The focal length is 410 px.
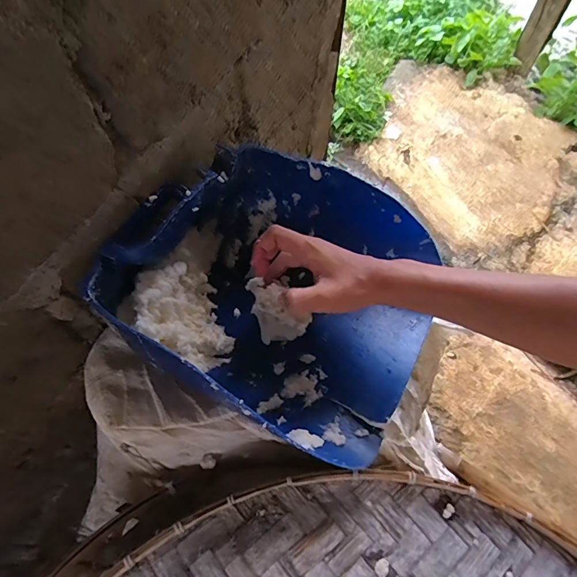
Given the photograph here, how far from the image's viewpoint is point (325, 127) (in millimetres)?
854

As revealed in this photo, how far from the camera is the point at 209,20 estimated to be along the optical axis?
42.0 cm

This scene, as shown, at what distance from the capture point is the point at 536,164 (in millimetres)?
1412

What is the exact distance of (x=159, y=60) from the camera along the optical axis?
0.389 meters

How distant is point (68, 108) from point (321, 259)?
255mm

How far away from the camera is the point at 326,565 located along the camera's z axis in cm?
40.0

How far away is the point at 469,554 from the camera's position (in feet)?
1.357

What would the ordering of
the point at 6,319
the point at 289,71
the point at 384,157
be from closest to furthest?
the point at 6,319 → the point at 289,71 → the point at 384,157

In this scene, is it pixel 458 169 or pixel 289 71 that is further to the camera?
pixel 458 169

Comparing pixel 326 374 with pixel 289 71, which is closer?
pixel 326 374

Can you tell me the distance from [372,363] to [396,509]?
0.154m

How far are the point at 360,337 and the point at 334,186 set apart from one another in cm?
18.8

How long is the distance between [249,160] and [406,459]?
423 mm

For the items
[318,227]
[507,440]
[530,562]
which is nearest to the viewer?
[530,562]

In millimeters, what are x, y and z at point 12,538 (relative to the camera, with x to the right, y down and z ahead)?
(-376, 341, 562)

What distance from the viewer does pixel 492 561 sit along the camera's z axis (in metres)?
0.412

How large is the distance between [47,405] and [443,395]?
93.3 centimetres

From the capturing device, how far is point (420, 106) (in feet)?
5.035

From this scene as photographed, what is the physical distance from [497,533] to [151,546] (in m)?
0.352

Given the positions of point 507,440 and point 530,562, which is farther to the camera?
point 507,440

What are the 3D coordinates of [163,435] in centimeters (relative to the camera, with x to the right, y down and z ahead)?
(-13.7, 16.2, 45.2)

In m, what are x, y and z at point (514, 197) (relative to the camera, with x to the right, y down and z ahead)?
(0.750, -0.303, 1.366)

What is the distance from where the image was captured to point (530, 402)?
109.8cm
